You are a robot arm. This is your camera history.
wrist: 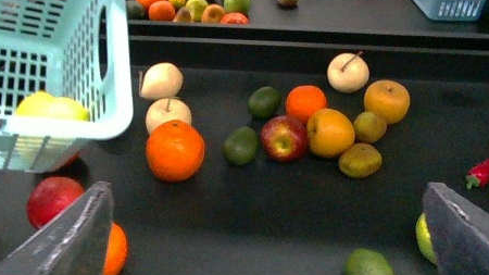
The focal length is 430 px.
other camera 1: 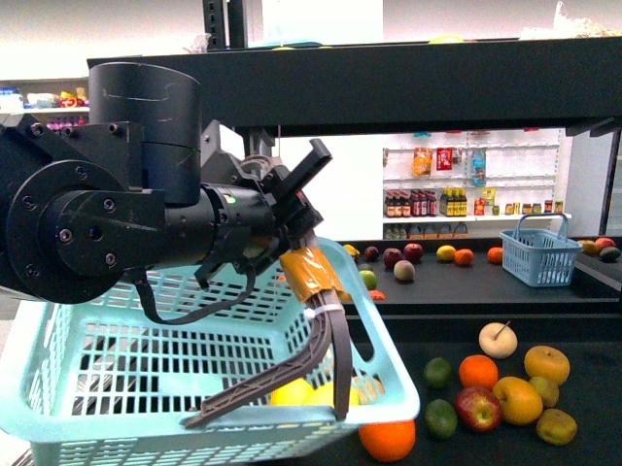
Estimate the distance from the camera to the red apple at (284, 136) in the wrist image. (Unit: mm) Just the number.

731

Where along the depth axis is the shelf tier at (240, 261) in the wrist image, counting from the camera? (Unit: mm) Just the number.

581

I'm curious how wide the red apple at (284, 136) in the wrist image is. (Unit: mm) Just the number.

78

